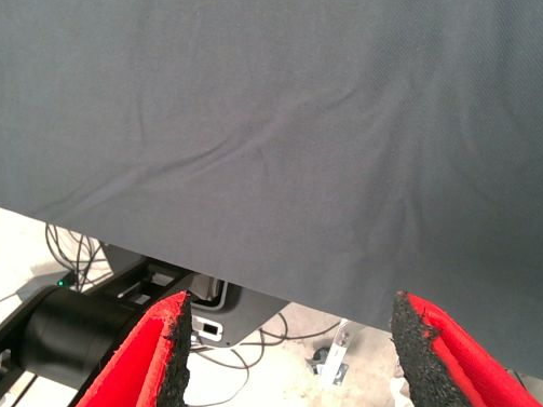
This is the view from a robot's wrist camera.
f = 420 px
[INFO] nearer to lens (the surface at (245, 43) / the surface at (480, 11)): The surface at (480, 11).
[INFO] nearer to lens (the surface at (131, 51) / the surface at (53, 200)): The surface at (131, 51).
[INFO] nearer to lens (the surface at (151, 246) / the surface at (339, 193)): The surface at (339, 193).
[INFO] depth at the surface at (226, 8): 21.2 centimeters.
